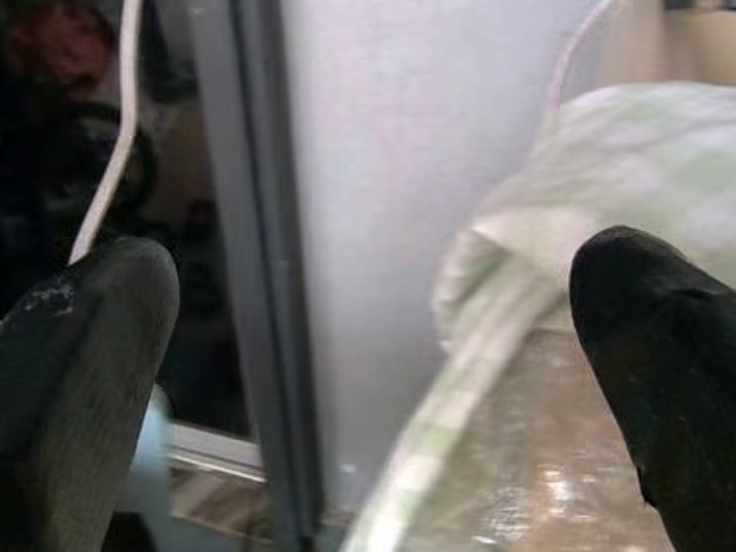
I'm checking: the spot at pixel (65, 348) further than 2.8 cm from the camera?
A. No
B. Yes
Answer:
B
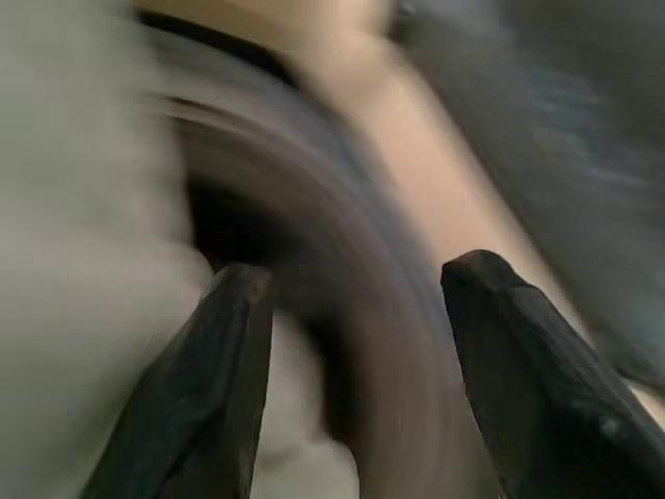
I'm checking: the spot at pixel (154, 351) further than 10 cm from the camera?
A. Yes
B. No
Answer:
B
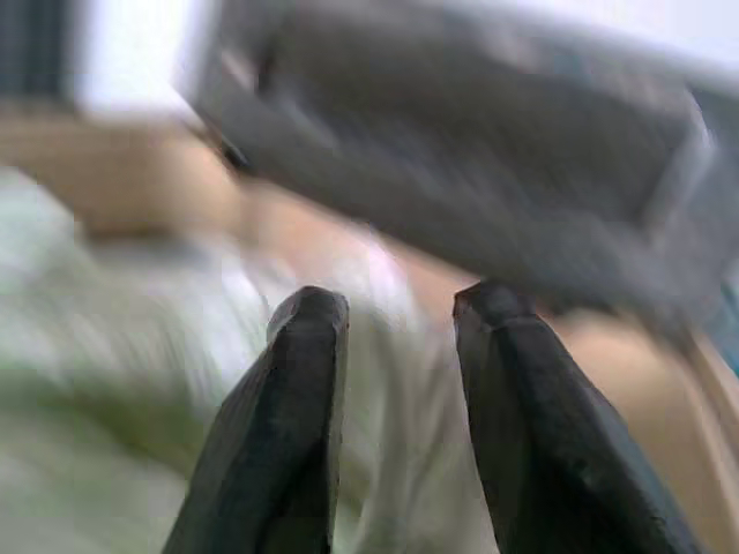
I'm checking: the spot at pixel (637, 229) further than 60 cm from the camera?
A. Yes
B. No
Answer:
B
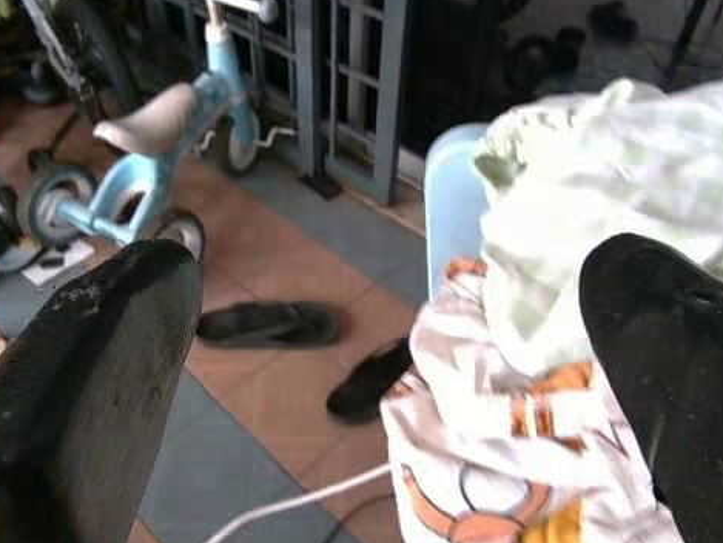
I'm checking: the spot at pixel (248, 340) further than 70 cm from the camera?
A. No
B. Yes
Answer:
B
